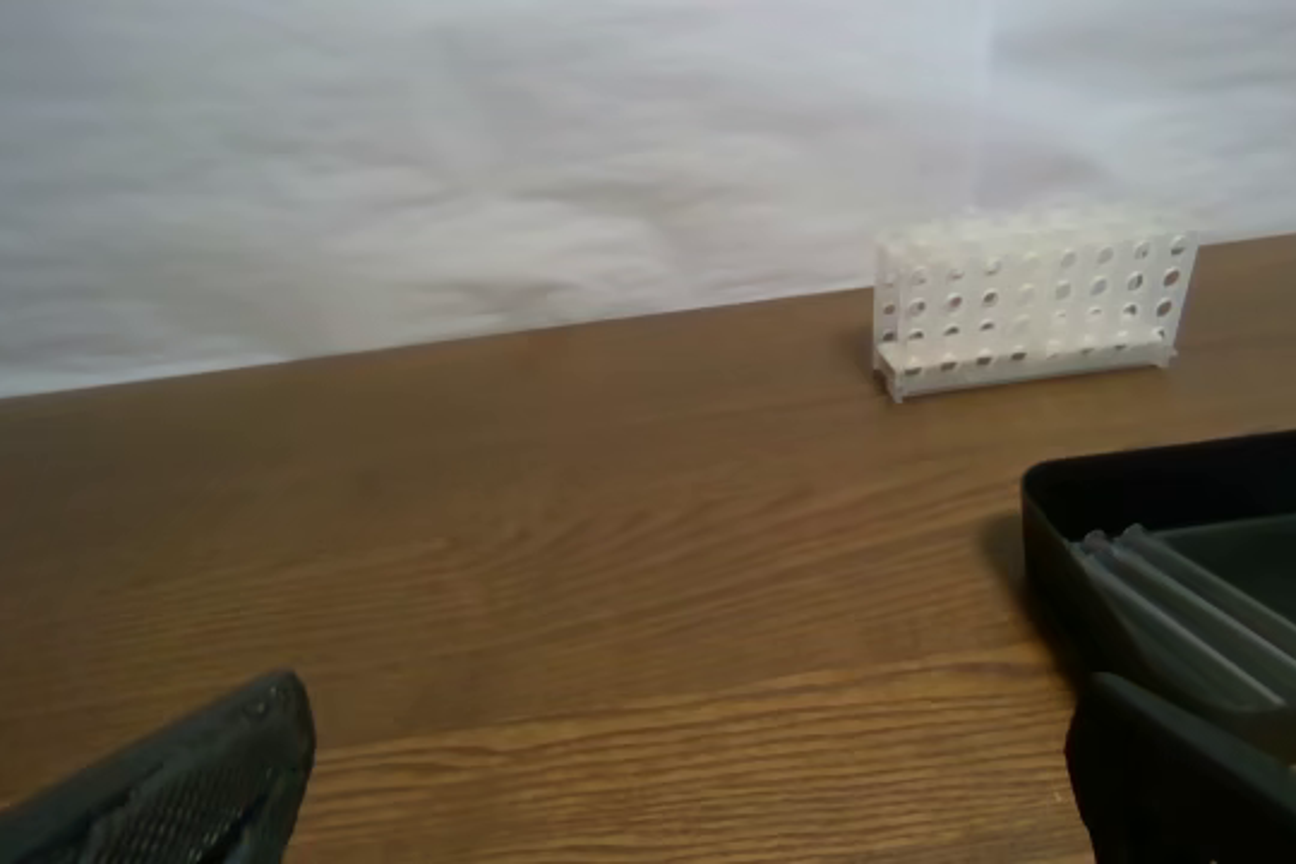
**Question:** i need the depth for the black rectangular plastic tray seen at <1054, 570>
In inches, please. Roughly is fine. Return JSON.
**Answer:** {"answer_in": 12}

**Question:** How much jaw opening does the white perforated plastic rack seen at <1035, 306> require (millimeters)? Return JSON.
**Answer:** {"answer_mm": 98}

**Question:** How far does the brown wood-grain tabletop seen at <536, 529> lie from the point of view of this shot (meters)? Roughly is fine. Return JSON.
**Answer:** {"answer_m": 0.40}

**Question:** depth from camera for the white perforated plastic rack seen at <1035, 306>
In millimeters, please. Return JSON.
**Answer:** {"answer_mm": 456}

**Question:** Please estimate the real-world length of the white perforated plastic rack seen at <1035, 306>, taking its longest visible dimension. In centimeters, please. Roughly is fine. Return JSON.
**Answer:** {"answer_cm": 18}

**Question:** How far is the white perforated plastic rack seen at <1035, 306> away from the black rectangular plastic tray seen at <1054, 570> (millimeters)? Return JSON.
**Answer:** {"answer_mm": 205}

